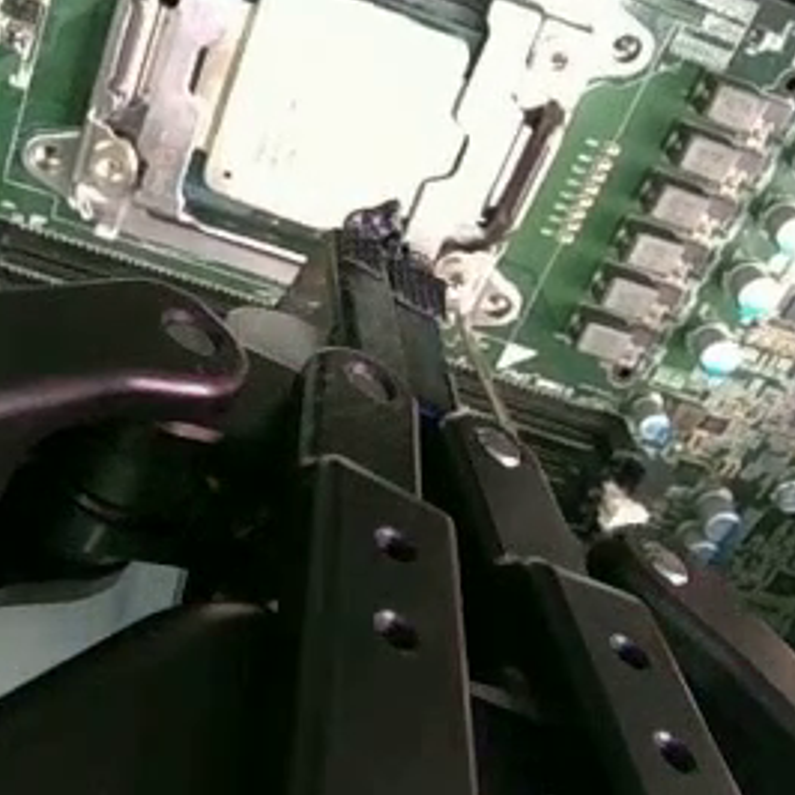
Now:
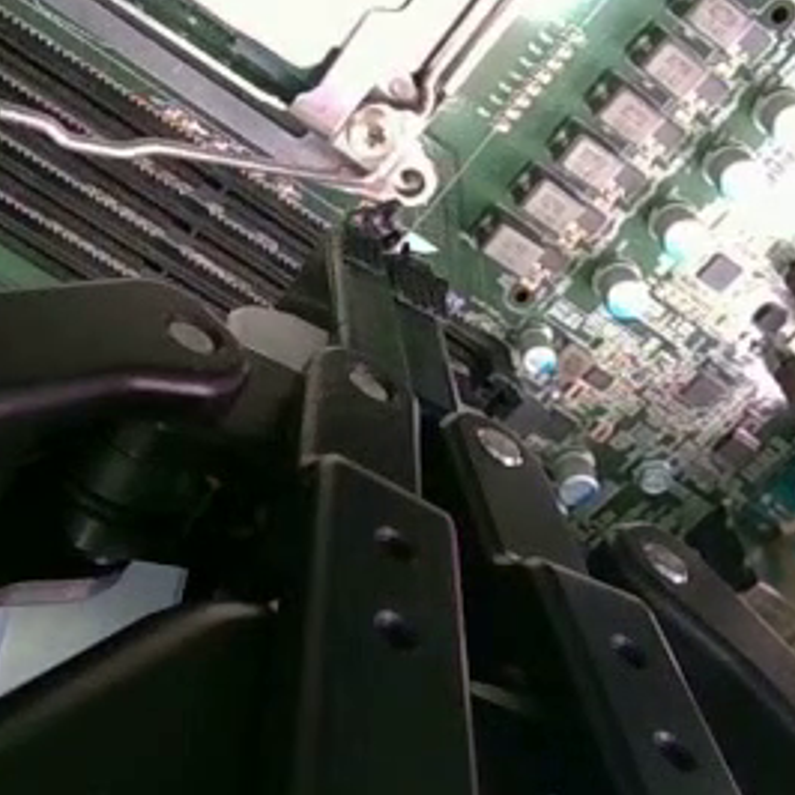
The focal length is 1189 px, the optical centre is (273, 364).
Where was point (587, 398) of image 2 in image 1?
[708, 444]
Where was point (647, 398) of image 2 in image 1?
[765, 431]
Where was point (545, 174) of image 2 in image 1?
[616, 269]
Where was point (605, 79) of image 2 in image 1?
[648, 177]
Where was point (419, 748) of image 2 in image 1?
on the gripper
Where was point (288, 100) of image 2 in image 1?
hidden
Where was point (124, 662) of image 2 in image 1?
on the gripper
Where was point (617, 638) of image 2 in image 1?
on the gripper
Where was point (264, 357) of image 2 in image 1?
on the gripper
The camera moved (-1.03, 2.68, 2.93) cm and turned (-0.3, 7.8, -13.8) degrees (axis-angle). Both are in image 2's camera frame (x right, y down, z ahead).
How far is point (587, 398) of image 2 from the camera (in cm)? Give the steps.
Match in image 1: (708, 444)
Lens distortion: small
Without the rotation = (708, 444) rotated by (0.3, -7.8, 13.8) degrees = (504, 514)
Disparity in y = 514 - 398 = 116 px
Pixels from centre = 514 - 364 = 150 px
Depth = (focal length * move down - pixels from centre * move ahead) / disparity = (1189 * 2.68 - 150 * 2.93) / 116 = (3186.52 - 439.5) / 116 = 2747.02 / 116 = 23.7 cm
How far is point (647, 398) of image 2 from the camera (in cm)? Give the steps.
Match in image 1: (765, 431)
Lens distortion: small
Without the rotation = (765, 431) rotated by (0.3, -7.8, 13.8) degrees = (558, 513)
Disparity in y = 513 - 398 = 115 px
Pixels from centre = 513 - 364 = 149 px
Depth = (focal length * move down - pixels from centre * move ahead) / disparity = (1189 * 2.68 - 149 * 2.93) / 115 = (3186.52 - 436.57) / 115 = 2749.95 / 115 = 23.9 cm
